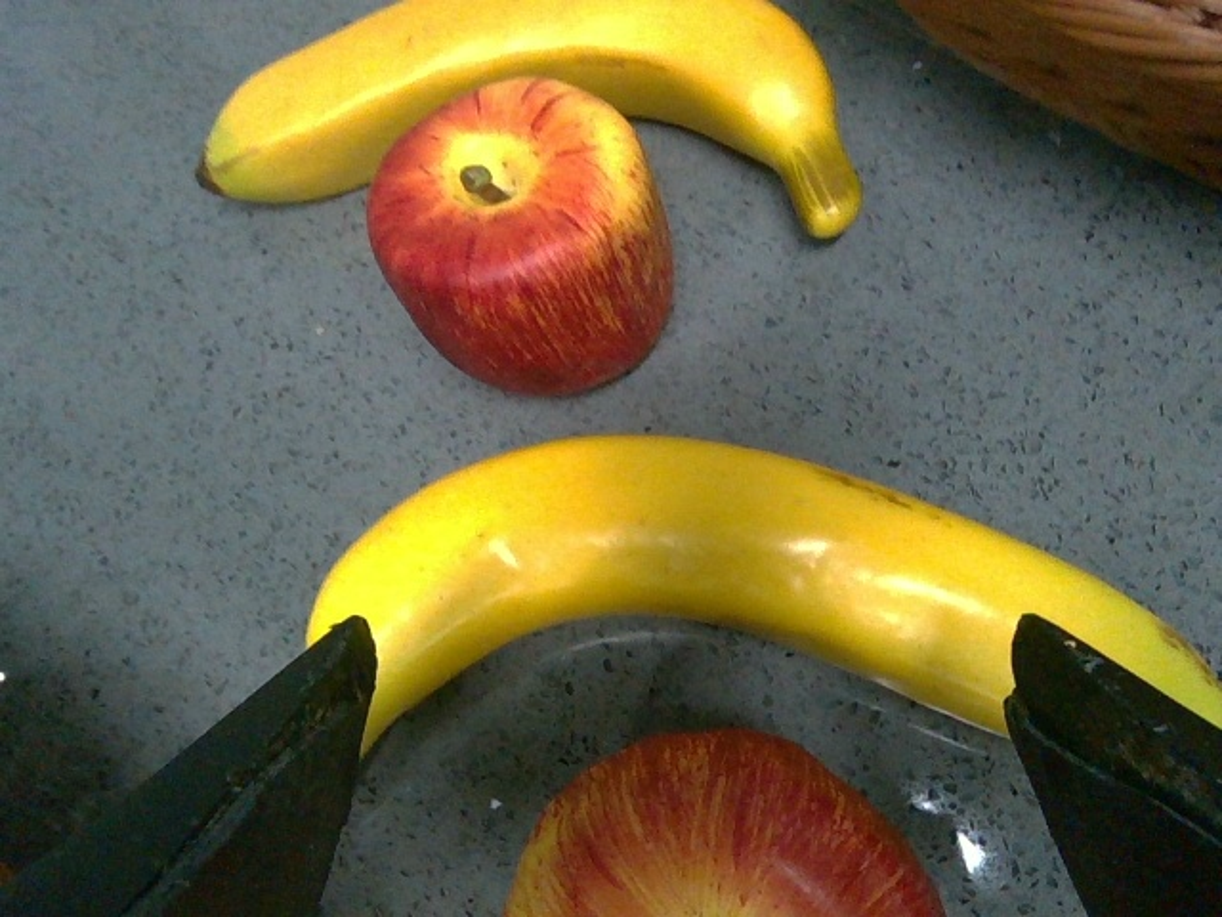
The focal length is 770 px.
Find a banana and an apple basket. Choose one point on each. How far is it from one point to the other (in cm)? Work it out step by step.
Banana: pixel (795, 553), depth ≈ 15.0 cm
Apple basket: pixel (1131, 67), depth ≈ 16.1 cm
Difference in the image plane ≈ 12.7 cm
Depth difference = 16.1 - 15.0 = 1.1 cm
Distance = √(difference in the image plane² + depth difference²) = √(12.7² + 1.1²) = 12.7 cm
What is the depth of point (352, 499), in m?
0.20
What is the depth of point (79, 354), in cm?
23.5
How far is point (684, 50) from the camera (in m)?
0.20
